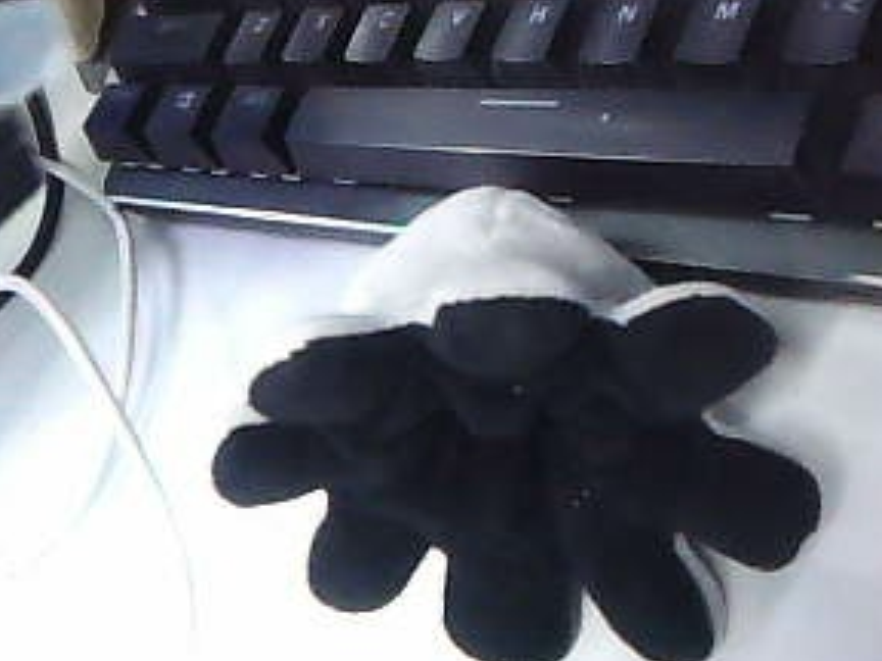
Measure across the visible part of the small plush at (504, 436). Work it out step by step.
Actual size ≈ 8.3 cm
Edges: (306, 340), (777, 569)
Size in pixels = √((777 − 306)² + (569 − 340)²) = 524 px
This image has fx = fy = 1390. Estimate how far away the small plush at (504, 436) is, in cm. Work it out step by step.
Distance = focal length × actual size ÷ size in pixels = 1390 × 8.3 ÷ 524 = 22.0 cm
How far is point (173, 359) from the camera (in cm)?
33.2
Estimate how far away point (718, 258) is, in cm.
23.5
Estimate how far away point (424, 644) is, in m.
0.26
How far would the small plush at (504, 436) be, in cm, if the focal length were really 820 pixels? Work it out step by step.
Distance = focal length × actual size ÷ size in pixels = 820 × 8.3 ÷ 524 = 13.0 cm
